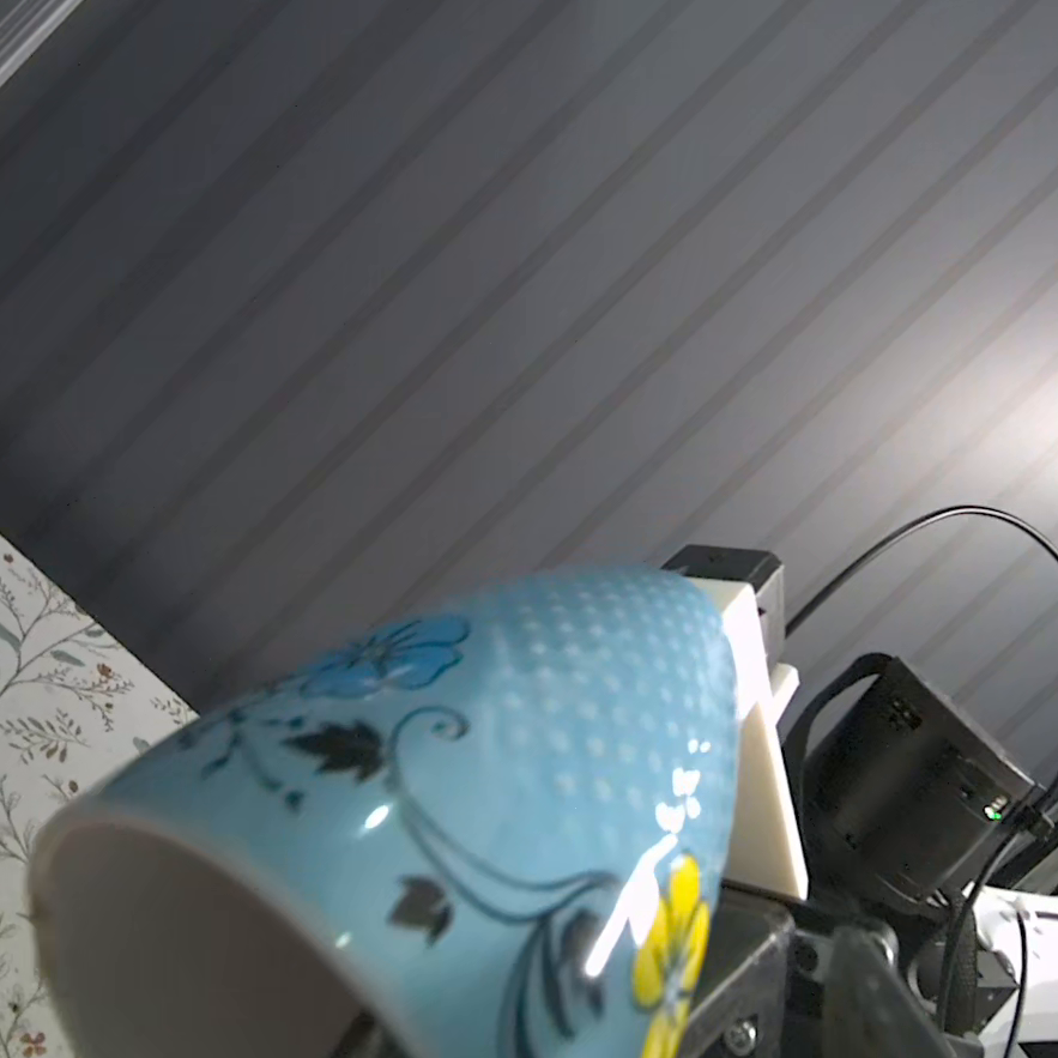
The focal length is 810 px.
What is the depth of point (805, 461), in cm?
66.1
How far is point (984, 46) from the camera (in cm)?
61.2
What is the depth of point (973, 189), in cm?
63.2
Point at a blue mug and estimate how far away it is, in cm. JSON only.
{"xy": [429, 844], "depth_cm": 8.3}
